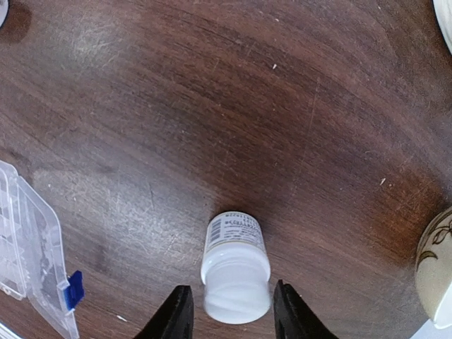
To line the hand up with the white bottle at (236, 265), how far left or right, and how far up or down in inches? Right 0.0 inches / up 0.5 inches.
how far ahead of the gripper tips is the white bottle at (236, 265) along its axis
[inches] 0.3 inches.
